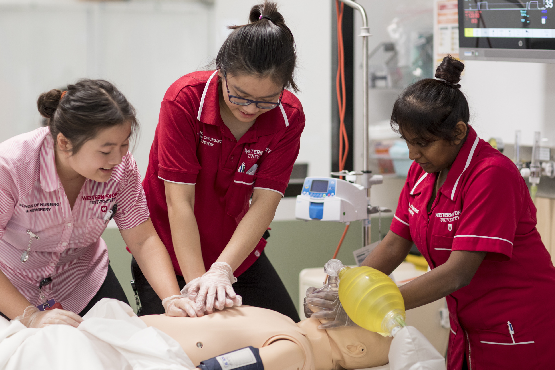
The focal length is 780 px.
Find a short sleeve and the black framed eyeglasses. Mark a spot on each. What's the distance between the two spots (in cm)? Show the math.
Short sleeve: pixel (490, 213), depth ≈ 175.6 cm
Black framed eyeglasses: pixel (248, 101), depth ≈ 187.3 cm
Offset in the image plane ≈ 60.7 cm
Depth offset = 187.3 − 175.6 = 11.7 cm
Distance = √(offset in the image plane² + depth offset²) = √(60.7² + 11.7²) = 61.8 cm
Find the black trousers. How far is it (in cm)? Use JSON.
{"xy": [246, 285], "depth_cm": 218.8}
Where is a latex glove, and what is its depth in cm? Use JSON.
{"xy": [48, 318], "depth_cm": 178.0}
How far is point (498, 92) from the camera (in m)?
2.800
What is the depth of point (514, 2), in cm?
241.8
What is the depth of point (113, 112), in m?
1.804
